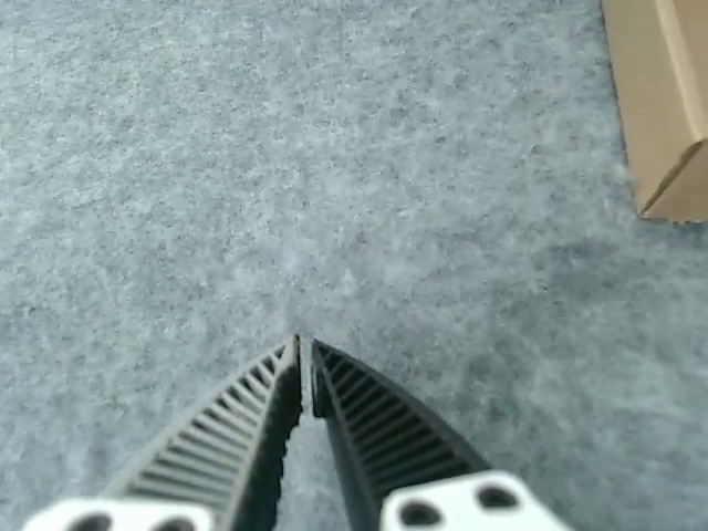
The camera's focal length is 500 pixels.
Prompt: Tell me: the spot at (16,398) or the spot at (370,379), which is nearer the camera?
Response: the spot at (370,379)

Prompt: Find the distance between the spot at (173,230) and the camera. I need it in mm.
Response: 209 millimeters

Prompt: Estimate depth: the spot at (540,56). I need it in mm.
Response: 216 millimeters

